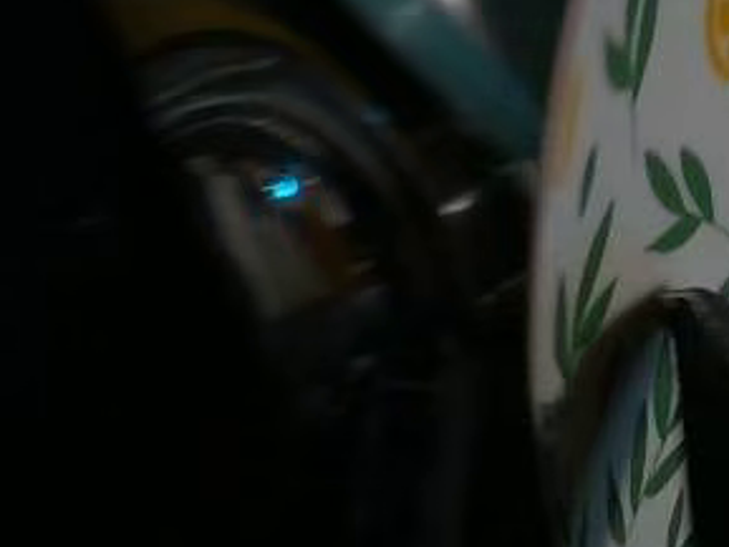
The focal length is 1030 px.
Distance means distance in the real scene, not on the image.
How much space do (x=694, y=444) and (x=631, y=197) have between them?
0.026 m

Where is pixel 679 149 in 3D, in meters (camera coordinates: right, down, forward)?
(0.032, -0.013, 0.101)

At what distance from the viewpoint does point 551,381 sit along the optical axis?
0.312 feet

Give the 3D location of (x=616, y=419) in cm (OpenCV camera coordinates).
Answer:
(2.6, 1.5, 10.5)

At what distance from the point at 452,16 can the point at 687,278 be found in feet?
1.853

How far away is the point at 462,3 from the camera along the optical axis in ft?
2.136

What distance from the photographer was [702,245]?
0.109 meters

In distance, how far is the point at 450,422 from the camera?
8.2 centimetres

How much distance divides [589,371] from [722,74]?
0.109 feet

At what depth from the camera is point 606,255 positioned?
0.097m

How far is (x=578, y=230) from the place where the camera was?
0.092 m

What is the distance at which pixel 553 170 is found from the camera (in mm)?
87

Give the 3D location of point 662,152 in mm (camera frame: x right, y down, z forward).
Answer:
(30, -12, 99)

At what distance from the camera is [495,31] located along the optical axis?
26.49 inches

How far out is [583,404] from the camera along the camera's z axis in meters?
0.100
